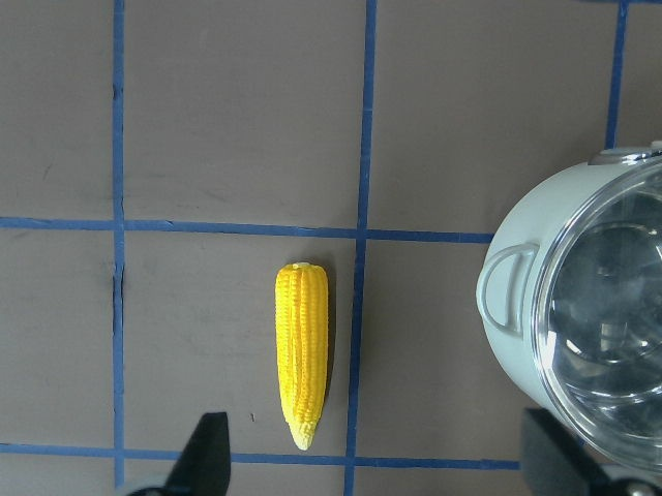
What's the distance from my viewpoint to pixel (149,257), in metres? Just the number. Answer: 0.478
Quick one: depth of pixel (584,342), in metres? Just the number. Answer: 0.438
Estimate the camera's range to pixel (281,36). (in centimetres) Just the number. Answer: 45.8
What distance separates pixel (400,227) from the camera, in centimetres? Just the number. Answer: 47.7
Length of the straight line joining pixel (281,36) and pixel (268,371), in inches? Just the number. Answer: 13.1
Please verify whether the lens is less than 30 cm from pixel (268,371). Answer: No
